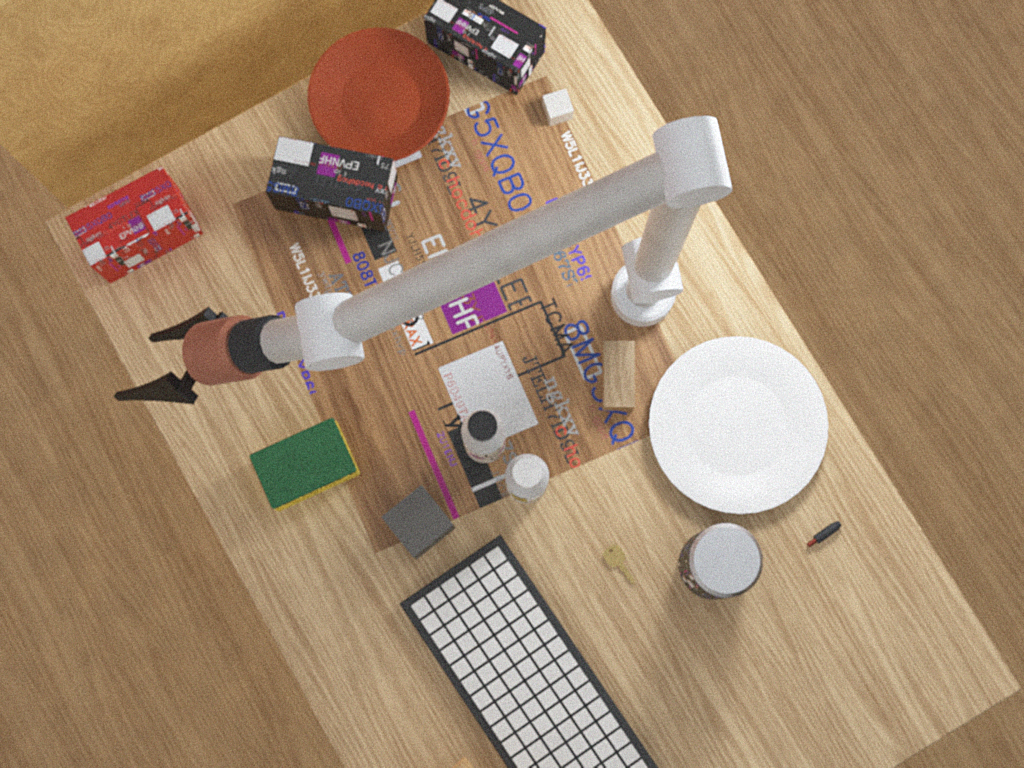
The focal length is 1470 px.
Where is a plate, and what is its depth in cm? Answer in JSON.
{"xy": [738, 425], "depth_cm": 159.8}
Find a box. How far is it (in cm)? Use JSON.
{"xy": [332, 183], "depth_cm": 157.7}
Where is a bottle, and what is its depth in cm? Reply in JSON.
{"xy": [484, 436], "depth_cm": 146.3}
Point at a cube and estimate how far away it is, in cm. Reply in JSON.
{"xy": [557, 107], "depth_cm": 163.4}
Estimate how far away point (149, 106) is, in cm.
183.7
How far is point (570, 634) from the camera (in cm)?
156.5
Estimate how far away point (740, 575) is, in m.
1.466
